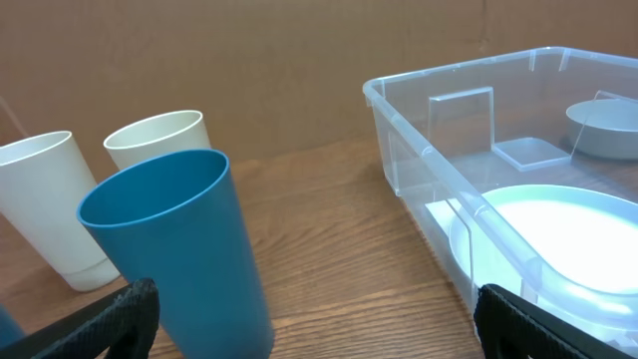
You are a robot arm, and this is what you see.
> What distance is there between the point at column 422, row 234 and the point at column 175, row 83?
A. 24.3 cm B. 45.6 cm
B
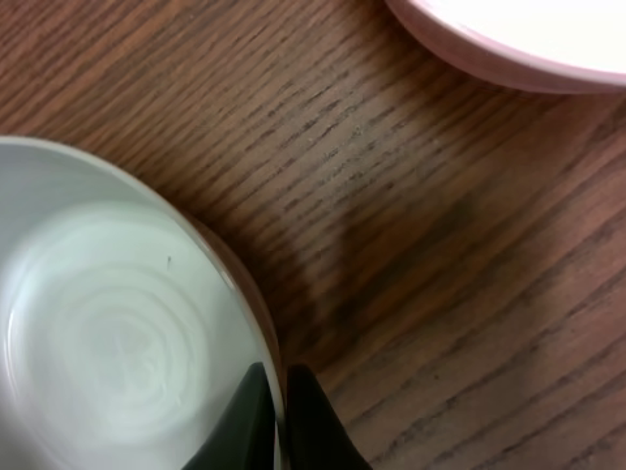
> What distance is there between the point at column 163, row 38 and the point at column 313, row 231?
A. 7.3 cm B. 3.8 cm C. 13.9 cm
A
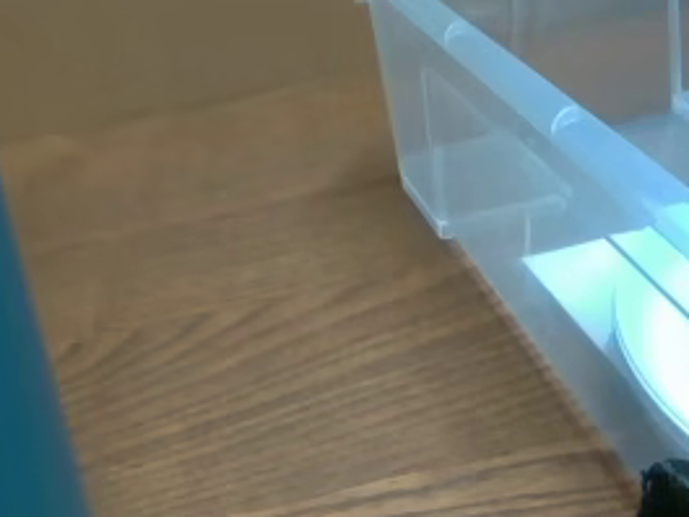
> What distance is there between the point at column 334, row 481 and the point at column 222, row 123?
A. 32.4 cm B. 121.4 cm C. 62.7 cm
A
